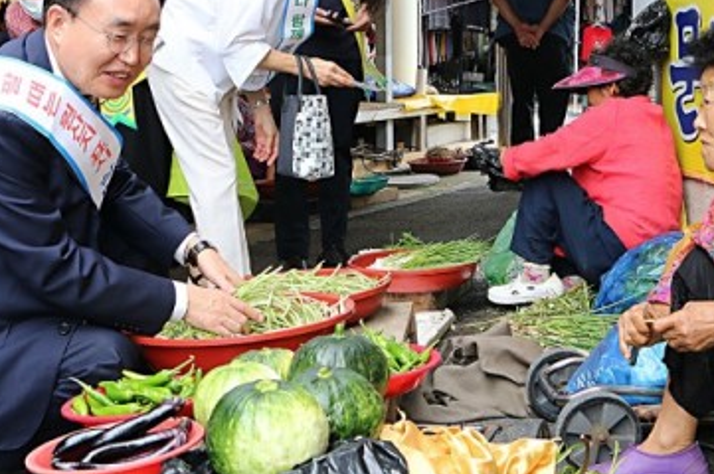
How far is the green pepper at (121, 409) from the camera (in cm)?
304.9
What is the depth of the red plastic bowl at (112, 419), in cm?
303.6
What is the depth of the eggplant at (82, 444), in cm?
282.6
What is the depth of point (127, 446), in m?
2.775
